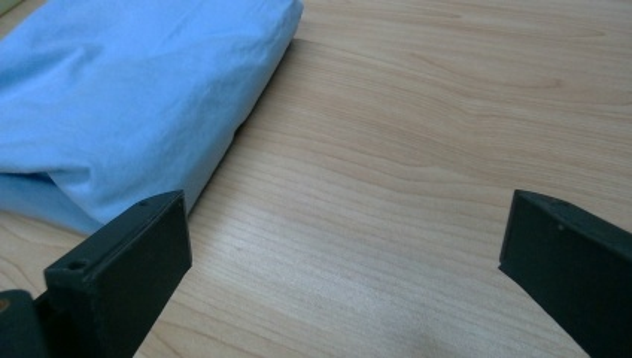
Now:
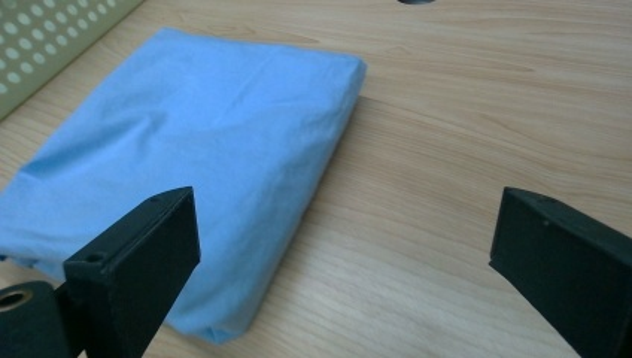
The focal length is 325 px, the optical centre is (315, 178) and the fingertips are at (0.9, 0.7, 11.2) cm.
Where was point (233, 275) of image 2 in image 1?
[155, 173]
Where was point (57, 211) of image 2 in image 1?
out of view
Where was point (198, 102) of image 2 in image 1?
[134, 34]
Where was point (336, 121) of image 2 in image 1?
[268, 49]
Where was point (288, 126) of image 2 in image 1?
[218, 52]
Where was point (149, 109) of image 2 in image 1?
[84, 41]
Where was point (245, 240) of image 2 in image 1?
[168, 142]
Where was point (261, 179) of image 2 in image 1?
[187, 92]
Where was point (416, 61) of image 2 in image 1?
[355, 9]
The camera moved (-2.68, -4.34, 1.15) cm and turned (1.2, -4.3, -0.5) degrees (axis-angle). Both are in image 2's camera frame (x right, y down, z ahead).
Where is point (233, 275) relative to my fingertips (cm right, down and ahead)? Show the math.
In image 1: (155, 173)
Lens distortion: small
Without the rotation = (155, 173) rotated by (-1.2, 4.3, 0.5) degrees = (184, 179)
Disparity in y = 179 - 275 = -96 px
Pixels from centre = 179 - 178 = 1 px
Depth = (focal length * move down - pixels from centre * move ahead) / disparity = (325 * (-4.34) - 1 * 1.15) / (-96) = (-1410.5 - 1.15) / (-96) = -1411.65 / (-96) = 14.7 cm
Right of the camera = (x - centre x) * depth / focal length = (233 - 315) * 14.7 / 325 = -3.7 cm
Down from the camera = (y - centre y) * depth / focal length = (275 - 178) * 14.7 / 325 = 4.4 cm
Offset = (right, down, depth) - fingertips = (-3.7, 4.4, 14.7) - (0.9, 0.7, 11.2) = (-4.6, 3.7, 3.5) cm
Would closing now pinch that exact spot? no
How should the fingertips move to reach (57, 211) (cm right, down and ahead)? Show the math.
In image 1: out of view, so can't triangulate
Depth ~ 18.8 cm
Right of the camera ~ -15.1 cm
Down from the camera ~ 1.9 cm
Offset = (right, down, depth) - fingertips = (-15.1, 1.9, 18.8) - (0.9, 0.7, 11.2) = (-16.0, 1.2, 7.6) cm
Would closing now pinch that exact spot? no
